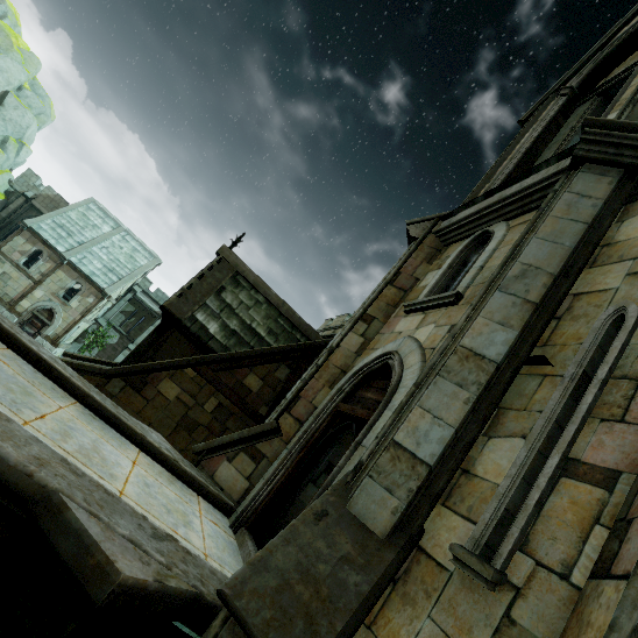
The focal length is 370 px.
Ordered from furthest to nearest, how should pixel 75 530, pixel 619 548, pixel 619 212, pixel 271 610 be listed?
pixel 619 212, pixel 271 610, pixel 75 530, pixel 619 548

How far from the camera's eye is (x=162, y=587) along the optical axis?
9.11 ft

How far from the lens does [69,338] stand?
106ft

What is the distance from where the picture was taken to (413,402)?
4.36 meters

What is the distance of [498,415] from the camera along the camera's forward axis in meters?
4.34

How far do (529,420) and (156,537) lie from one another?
3.89 metres

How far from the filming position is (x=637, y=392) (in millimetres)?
3366

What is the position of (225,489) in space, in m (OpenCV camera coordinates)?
(-1.77, 3.22, 6.83)

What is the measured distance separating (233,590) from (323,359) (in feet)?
16.8

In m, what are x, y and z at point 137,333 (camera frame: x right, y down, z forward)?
(-18.25, 1.55, 36.61)

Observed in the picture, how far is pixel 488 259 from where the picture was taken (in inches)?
257

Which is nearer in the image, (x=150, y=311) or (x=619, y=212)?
(x=619, y=212)

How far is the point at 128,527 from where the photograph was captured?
10.2 feet

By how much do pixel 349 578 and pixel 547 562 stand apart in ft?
5.10

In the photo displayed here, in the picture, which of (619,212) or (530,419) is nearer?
(530,419)

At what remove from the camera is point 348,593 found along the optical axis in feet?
10.0

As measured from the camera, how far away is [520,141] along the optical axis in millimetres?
10147

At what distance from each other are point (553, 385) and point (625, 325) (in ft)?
2.93

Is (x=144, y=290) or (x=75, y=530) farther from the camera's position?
(x=144, y=290)

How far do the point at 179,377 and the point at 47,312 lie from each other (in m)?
27.0

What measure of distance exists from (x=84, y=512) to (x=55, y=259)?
35.1 m

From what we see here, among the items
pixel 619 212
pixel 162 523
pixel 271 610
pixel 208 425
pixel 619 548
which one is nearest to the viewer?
pixel 619 548

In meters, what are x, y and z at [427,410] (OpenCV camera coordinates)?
(1.19, 1.02, 4.12)
